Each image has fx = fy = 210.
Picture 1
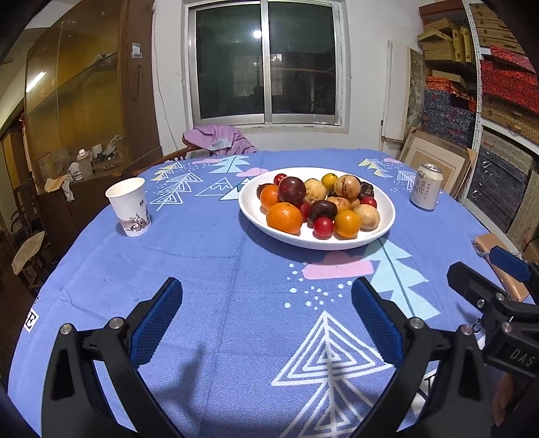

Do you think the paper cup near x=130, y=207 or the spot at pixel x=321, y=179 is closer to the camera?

The paper cup near x=130, y=207

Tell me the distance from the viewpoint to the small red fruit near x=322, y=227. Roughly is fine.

26 cm

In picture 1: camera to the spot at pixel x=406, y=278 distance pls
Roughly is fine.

21 cm

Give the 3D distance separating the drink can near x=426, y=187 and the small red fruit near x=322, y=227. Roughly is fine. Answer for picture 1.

27 cm

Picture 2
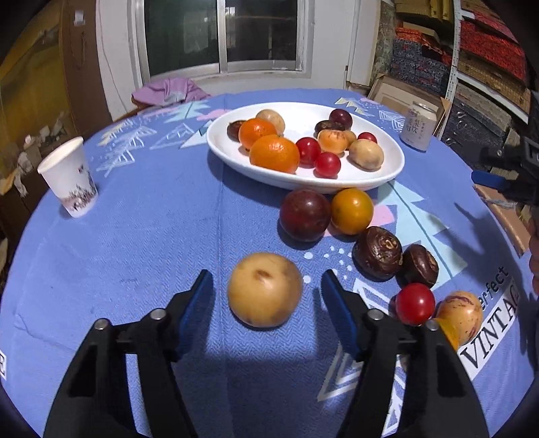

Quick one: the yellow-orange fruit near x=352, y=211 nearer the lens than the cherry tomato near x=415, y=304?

No

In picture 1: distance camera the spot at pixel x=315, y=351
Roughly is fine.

15 cm

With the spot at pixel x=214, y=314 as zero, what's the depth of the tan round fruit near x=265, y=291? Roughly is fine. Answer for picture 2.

-2 cm

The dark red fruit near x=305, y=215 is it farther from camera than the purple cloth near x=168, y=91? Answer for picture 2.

No

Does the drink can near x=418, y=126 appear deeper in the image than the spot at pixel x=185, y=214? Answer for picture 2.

Yes

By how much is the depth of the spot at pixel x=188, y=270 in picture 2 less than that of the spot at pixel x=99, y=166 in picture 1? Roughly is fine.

81 cm

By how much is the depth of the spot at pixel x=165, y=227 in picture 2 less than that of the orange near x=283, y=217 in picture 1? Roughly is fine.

8 cm

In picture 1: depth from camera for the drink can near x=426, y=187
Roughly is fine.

32 cm

